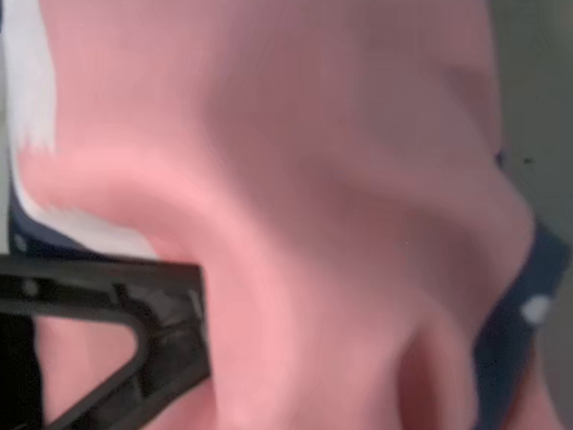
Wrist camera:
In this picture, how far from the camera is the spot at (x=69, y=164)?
63mm

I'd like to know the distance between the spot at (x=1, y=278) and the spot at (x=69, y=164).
30mm

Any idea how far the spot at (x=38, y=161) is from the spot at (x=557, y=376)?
86mm

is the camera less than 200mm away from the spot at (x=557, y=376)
yes

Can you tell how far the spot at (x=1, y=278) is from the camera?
77mm

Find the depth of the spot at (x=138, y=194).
62mm

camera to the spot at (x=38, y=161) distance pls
65mm

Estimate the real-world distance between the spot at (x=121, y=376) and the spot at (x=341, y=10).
55mm

